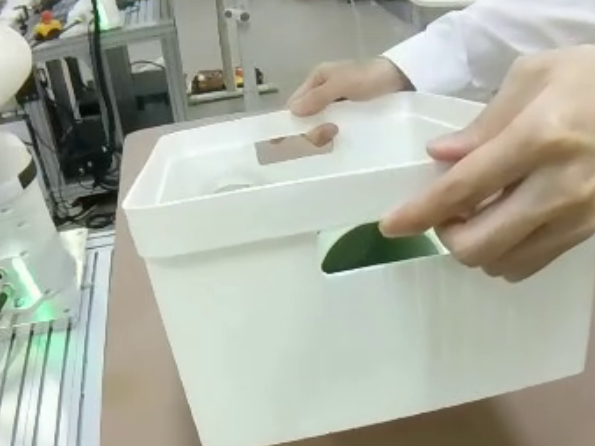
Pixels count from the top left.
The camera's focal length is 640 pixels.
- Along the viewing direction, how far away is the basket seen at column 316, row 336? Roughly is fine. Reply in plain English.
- The basket seen at column 316, row 336 appears at a camera distance of 36 cm.
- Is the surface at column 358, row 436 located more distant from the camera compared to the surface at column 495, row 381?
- yes
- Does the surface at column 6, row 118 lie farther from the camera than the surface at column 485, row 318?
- yes
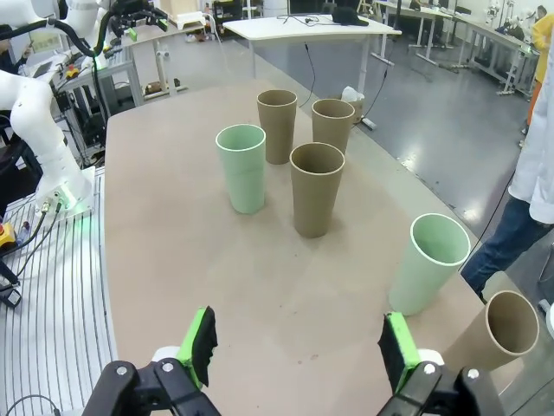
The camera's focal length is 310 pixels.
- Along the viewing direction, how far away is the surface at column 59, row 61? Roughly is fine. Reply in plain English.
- The surface at column 59, row 61 appears at a camera distance of 210 cm.
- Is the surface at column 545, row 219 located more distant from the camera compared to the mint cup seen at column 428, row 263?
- yes
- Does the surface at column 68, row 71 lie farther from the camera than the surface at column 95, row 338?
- yes
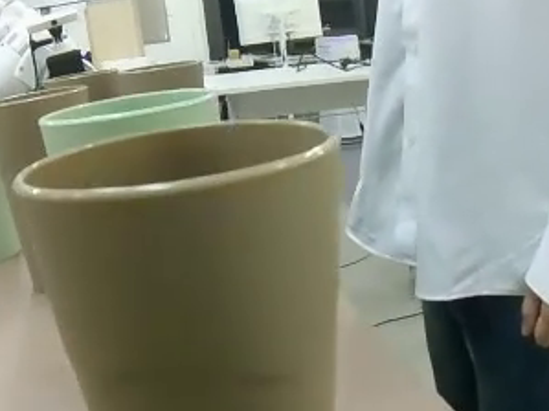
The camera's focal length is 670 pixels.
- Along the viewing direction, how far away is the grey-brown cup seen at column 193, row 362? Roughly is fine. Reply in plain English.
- The grey-brown cup seen at column 193, row 362 appears at a camera distance of 15 cm.
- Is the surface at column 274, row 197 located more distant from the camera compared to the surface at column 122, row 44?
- no
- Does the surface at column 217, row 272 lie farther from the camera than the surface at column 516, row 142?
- no
